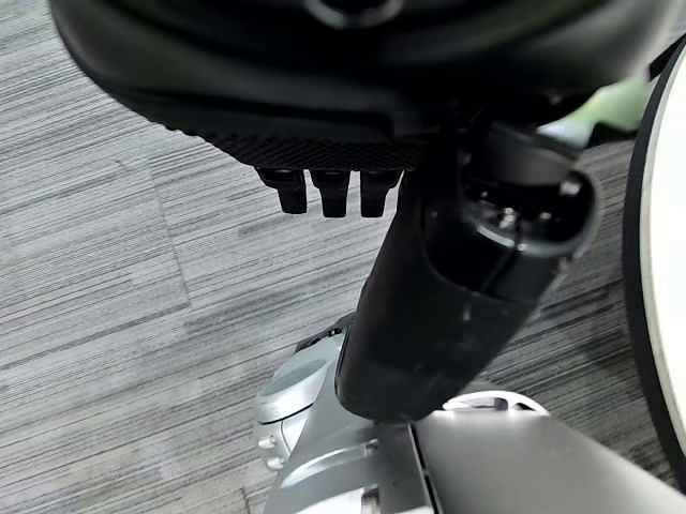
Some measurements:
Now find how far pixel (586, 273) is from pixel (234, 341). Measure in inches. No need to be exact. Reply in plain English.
Around 27 inches.

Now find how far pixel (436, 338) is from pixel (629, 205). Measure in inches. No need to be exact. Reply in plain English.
Around 13 inches.

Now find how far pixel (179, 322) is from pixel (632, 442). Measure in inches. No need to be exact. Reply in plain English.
Around 33 inches.

